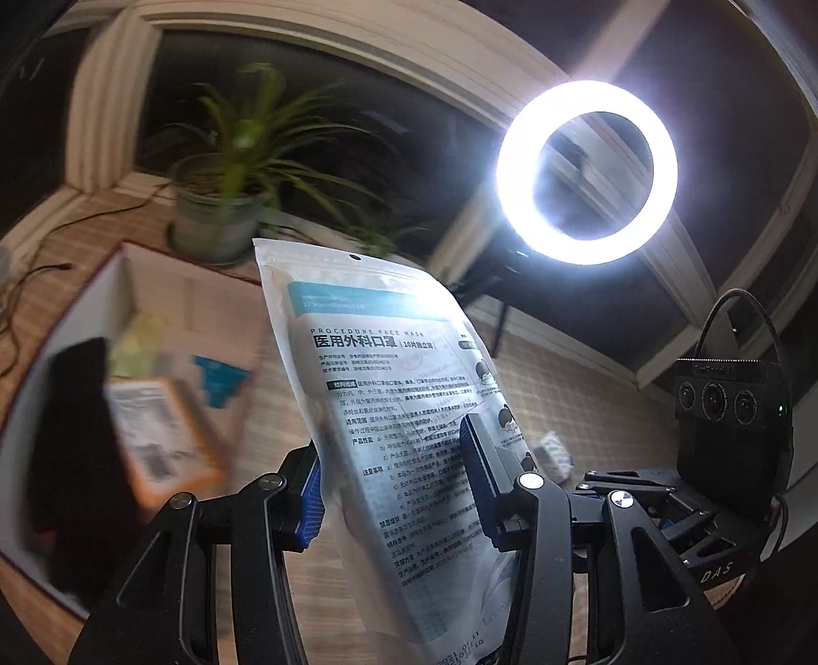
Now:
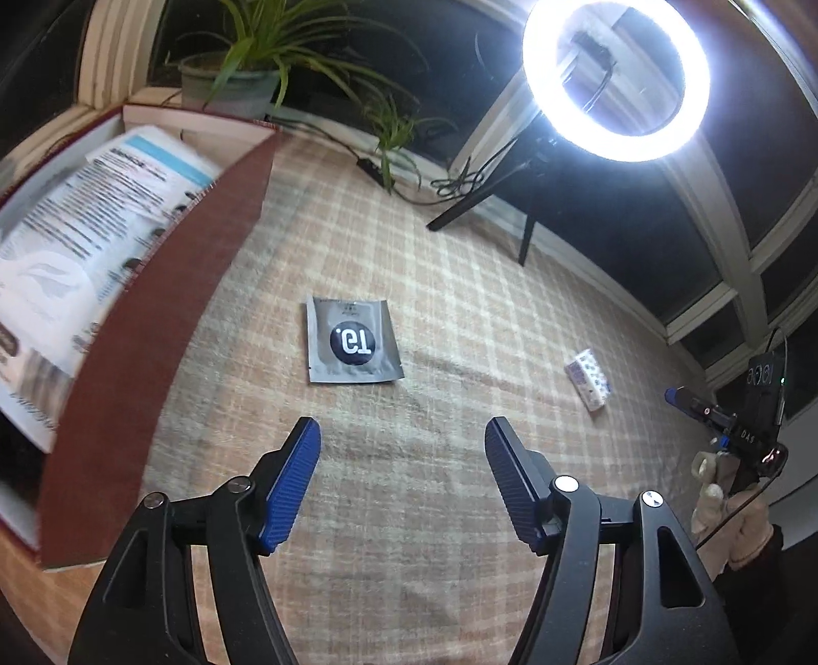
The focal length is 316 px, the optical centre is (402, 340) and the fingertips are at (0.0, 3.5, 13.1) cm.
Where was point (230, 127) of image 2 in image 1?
[235, 286]
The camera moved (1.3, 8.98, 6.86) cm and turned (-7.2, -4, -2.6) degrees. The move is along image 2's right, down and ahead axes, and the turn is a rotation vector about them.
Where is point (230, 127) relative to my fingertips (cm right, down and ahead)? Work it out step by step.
Match in image 1: (235, 286)
Lens distortion: too large to triangulate
Depth by eye ≈ 19.1 cm
Right of the camera ≈ -14.5 cm
Down from the camera ≈ -17.9 cm
From the fingertips = (right, down, depth) − fingertips = (-14.5, -17.9, 19.1) − (0.0, 3.5, 13.1) = (-14.5, -21.4, 6.0) cm
If I closed now, would that point be between the fingertips? no
